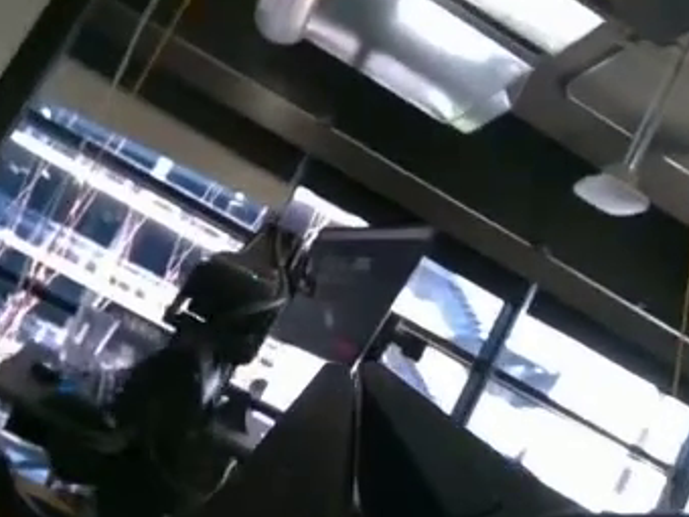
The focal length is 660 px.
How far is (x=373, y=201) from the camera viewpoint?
3.693 meters

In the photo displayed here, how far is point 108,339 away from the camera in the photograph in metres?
3.417

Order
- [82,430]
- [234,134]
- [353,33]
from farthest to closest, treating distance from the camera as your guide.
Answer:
[234,134], [353,33], [82,430]

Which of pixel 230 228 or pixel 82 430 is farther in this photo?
pixel 230 228

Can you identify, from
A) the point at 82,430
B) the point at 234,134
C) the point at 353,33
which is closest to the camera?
the point at 82,430

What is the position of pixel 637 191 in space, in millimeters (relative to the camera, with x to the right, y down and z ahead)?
(1221, -279, 2872)

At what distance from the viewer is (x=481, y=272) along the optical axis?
3814mm

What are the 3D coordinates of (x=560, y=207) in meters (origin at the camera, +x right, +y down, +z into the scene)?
(1.202, -0.283, 3.814)

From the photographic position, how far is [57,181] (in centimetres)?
345.3

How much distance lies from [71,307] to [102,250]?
346 millimetres

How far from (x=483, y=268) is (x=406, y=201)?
592mm

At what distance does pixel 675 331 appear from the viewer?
3.880m

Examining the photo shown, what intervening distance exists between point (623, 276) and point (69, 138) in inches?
124.64

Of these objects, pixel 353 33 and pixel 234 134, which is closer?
pixel 353 33

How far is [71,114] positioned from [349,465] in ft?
12.465

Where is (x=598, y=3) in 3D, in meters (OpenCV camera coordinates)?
(0.937, -0.947, 2.543)

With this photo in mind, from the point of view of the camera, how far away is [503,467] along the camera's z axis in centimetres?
6.9

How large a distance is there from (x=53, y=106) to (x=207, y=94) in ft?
2.746

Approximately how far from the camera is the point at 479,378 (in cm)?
378.2

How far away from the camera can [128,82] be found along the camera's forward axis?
3530mm

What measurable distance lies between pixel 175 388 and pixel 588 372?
3.757 m

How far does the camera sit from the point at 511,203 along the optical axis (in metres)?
3.768

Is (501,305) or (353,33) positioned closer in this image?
(353,33)
